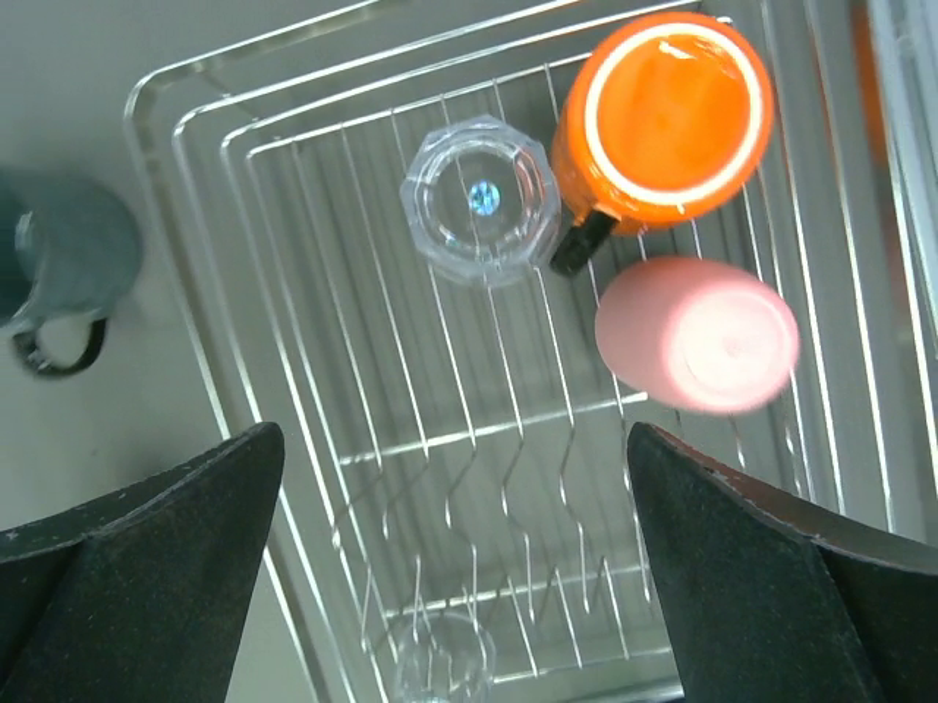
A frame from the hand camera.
Suppose the image is a map with north at the top. Is the pink cup at (699, 336) north of the orange cup at (667, 117)?
Answer: no
A hand reaching in from which edge of the photo is less likely to knock the pink cup at (699, 336), right or left?
Answer: left
Treating the picture as a map oriented with south at the top, which is further south: the orange cup at (667, 117) or the pink cup at (699, 336)?
Answer: the orange cup
